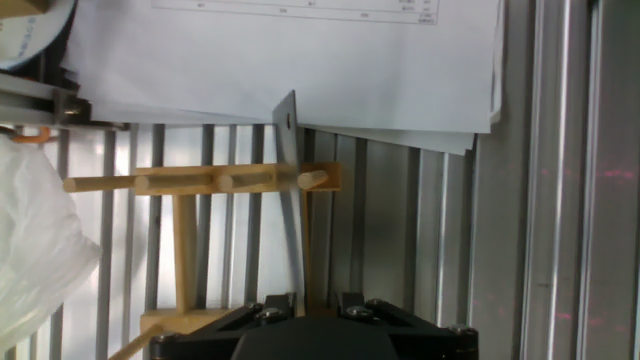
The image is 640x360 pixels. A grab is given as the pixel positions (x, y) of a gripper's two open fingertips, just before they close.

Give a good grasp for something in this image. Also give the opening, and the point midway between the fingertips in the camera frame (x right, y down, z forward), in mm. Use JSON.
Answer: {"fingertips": [[147, 170], [191, 188]], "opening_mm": 30, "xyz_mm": [-95, 2, 280]}

